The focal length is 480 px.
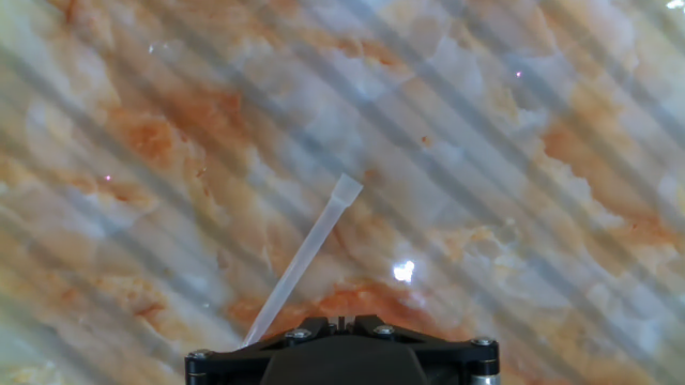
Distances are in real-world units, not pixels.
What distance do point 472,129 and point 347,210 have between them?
9.4cm

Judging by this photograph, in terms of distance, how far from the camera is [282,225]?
1.005 ft

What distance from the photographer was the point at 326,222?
30.7 centimetres

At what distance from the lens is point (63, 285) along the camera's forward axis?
0.305 m

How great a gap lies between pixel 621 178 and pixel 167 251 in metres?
0.293

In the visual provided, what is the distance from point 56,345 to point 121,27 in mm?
204

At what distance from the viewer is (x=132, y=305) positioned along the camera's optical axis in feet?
1.011

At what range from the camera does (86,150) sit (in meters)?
0.296

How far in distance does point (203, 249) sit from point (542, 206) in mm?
218

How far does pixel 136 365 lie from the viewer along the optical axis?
0.312 meters

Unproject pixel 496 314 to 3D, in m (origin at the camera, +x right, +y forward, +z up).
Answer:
(0.098, 0.319, -0.076)

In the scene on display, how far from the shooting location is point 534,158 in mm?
308

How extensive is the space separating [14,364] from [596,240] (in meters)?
0.384

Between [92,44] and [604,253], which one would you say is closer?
[92,44]

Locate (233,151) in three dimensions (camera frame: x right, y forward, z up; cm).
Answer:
(-7.0, 30.0, 3.0)

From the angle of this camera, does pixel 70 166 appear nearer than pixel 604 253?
Yes

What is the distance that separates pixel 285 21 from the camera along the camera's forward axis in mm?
292

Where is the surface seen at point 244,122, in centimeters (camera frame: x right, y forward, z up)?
(-6.3, 29.8, 4.7)

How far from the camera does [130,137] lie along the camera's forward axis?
296 mm

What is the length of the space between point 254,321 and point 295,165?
105mm
